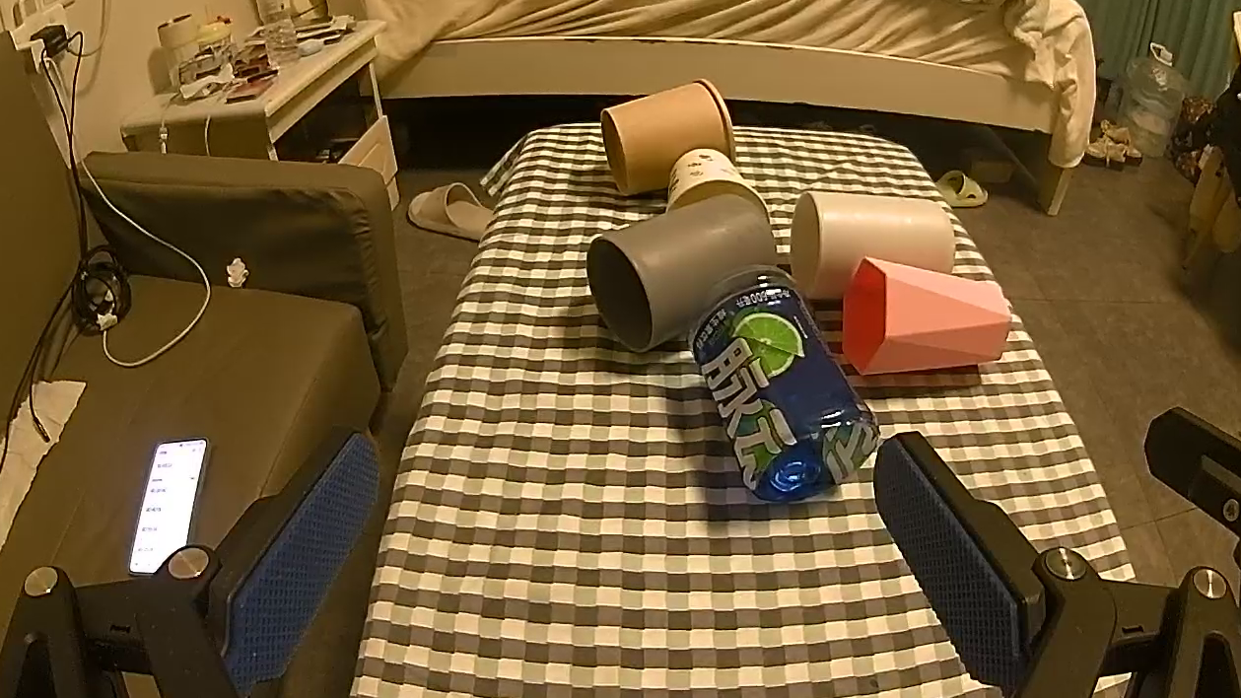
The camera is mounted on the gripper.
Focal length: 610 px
Q: After rotating the image 180 degrees, would the grey cup seen at (671, 266) be shown higher than the lit phone?
A: no
Q: From the camera's view, is the claim 'the pink faceted cup seen at (922, 315) is not right of the brown paper cup seen at (661, 136)' mistaken?
A: yes
Q: Suppose a toss meant for the lit phone hit the grey cup seen at (671, 266) instead. Did it go wide to the left or right of the target, as seen by the camera?
A: right
Q: If this photo were mirrored horizontally, which would appear on the right, the small white paper cup seen at (707, 176) or the lit phone?
A: the lit phone
Q: In 'the blue printed cup seen at (779, 391) is ___ the camera than the lit phone', which phrase, farther from or closer to, would make the sentence wrong?
A: farther from
Q: If you packed items into a bag while scanning the picture left to right, would the pink faceted cup seen at (922, 315) go in after the small white paper cup seen at (707, 176)?
A: yes
